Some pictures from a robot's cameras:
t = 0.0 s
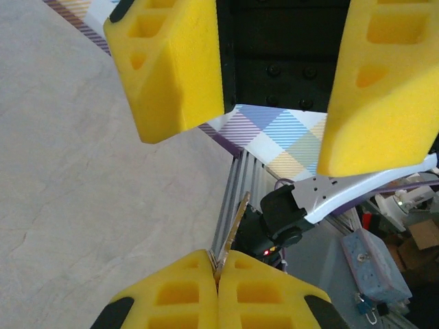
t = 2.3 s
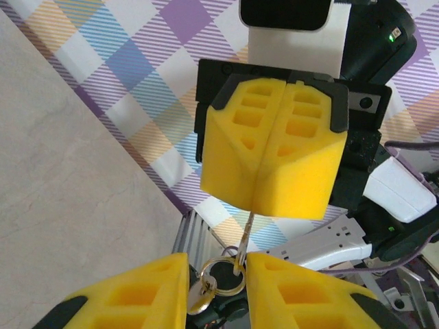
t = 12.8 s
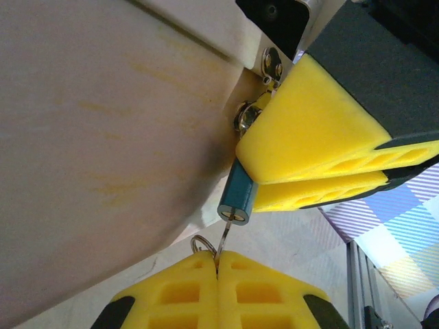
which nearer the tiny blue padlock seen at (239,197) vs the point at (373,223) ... The tiny blue padlock seen at (239,197).
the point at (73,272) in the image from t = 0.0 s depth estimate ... 30.8cm.
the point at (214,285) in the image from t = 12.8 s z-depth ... 6.9cm.
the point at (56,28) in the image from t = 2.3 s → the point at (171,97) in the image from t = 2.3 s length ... 30.8cm.
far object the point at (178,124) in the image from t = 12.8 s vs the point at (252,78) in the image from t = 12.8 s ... The point at (252,78) in the image from t = 12.8 s.
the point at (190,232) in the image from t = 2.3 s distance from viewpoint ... 68.6cm.
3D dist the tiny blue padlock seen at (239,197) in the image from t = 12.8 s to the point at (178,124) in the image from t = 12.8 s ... 3.1cm.
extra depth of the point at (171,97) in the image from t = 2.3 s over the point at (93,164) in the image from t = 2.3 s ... 16.1cm.
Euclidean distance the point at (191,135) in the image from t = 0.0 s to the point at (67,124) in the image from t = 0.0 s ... 28.2cm.
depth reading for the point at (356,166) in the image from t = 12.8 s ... 7.9cm.
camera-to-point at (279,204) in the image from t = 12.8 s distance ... 10.1cm.
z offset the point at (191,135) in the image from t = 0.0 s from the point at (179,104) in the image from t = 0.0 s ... 56.6cm.
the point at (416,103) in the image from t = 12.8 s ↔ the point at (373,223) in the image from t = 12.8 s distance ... 64.9cm.
